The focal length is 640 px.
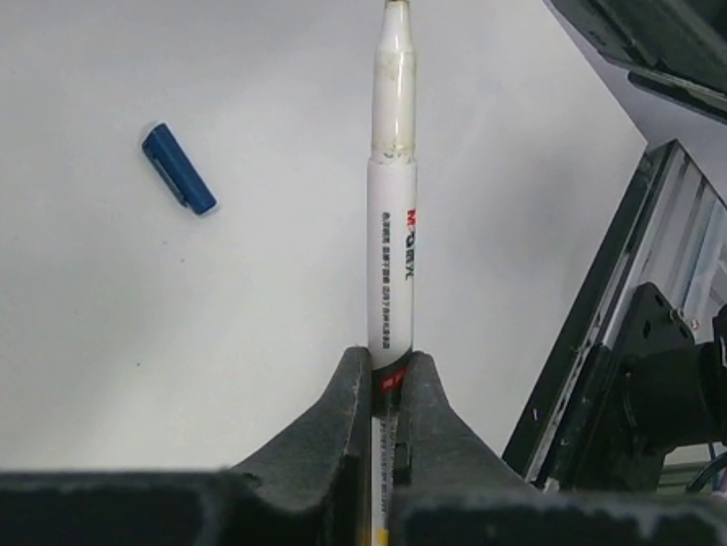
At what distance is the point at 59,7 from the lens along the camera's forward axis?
29.3 centimetres

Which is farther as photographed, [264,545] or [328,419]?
[328,419]

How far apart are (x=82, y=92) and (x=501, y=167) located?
25.8 cm

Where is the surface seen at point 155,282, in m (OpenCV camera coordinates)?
(-0.086, 0.004, 0.276)

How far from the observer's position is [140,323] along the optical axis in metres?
0.267

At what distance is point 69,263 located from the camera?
260mm

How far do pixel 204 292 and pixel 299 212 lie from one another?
6.8cm

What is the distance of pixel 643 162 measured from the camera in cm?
55.3

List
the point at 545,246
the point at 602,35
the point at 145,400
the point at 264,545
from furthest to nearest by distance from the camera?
the point at 545,246
the point at 145,400
the point at 602,35
the point at 264,545

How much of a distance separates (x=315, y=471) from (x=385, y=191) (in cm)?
6.3

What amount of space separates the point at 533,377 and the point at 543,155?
0.566 ft

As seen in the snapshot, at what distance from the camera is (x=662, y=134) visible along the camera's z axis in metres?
0.587

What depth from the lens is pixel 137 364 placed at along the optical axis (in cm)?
26.1

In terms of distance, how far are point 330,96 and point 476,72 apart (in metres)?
0.137

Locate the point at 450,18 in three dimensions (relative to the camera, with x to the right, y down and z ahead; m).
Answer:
(0.062, -0.180, 0.451)

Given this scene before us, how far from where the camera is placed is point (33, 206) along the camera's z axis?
0.260 metres

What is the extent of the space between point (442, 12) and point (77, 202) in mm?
291

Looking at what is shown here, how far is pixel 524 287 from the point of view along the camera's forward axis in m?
0.405

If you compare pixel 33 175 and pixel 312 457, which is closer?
pixel 312 457

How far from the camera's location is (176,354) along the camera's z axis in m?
0.271

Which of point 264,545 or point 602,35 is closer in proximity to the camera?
point 264,545

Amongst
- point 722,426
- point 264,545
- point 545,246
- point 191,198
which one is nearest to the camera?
point 264,545

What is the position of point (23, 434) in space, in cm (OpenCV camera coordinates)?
(-11.9, 5.7, 23.3)
